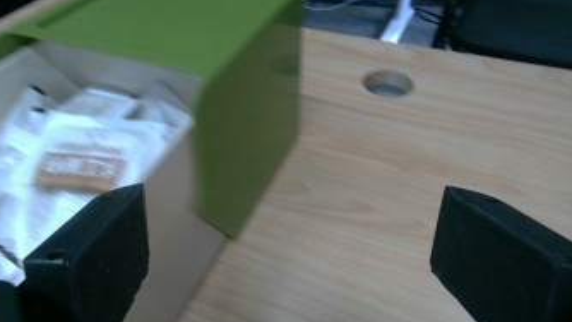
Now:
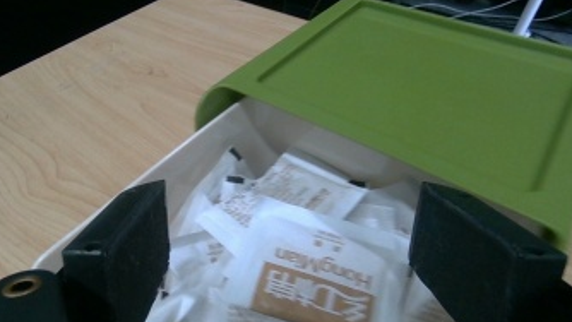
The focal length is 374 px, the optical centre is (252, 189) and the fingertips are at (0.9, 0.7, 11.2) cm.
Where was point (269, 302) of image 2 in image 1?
[47, 177]
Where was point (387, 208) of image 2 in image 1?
[154, 108]
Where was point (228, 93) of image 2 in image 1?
[17, 39]
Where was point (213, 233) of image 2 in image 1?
[17, 148]
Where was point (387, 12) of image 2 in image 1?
out of view
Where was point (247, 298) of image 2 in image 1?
[31, 178]
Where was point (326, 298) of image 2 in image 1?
[89, 168]
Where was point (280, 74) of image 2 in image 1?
[64, 21]
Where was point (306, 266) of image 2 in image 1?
[77, 150]
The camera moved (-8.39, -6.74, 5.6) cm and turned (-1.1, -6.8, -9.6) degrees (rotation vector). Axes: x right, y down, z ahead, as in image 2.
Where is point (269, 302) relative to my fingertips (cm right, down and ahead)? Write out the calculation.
In image 1: (47, 177)
Lens distortion: small
With the camera's turn undone = (47, 177) rotated by (1.1, 6.8, 9.6) degrees = (106, 142)
Parallax in x = 106 - 269 = -163 px
Pixels from centre = 106 - 252 = -146 px
Depth = (focal length · move right - pixels from centre · move ahead) / parallax = (374 · (-8.39) - (-146) · 5.6) / (-163) = (-3137.86 - (-817.6)) / (-163) = -2320.26 / (-163) = 14.2 cm
Right of the camera = (x - centre x) · depth / focal length = (269 - 252) · 14.2 / 374 = 0.6 cm
Down from the camera = (y - centre y) · depth / focal length = (302 - 189) · 14.2 / 374 = 4.3 cm
Offset = (right, down, depth) - fingertips = (0.6, 4.3, 14.2) - (0.9, 0.7, 11.2) = (-0.3, 3.6, 3.0) cm
Would the fingertips close on that exact spot? no
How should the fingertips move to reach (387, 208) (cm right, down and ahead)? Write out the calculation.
In image 1: (154, 108)
Lens distortion: small
With the camera's turn undone = (154, 108) rotated by (1.1, 6.8, 9.6) degrees = (215, 91)
Parallax in x = 215 - 387 = -172 px
Pixels from centre = 215 - 252 = -37 px
Depth = (focal length · move right - pixels from centre · move ahead) / parallax = (374 · (-8.39) - (-37) · 5.6) / (-172) = (-3137.86 - (-207.2)) / (-172) = -2930.66 / (-172) = 17.0 cm
Right of the camera = (x - centre x) · depth / focal length = (387 - 252) · 17.0 / 374 = 6.1 cm
Down from the camera = (y - centre y) · depth / focal length = (208 - 189) · 17.0 / 374 = 0.9 cm
Offset = (right, down, depth) - fingertips = (6.1, 0.9, 17.0) - (0.9, 0.7, 11.2) = (5.2, 0.2, 5.8) cm
Would the fingertips close on that exact spot? no
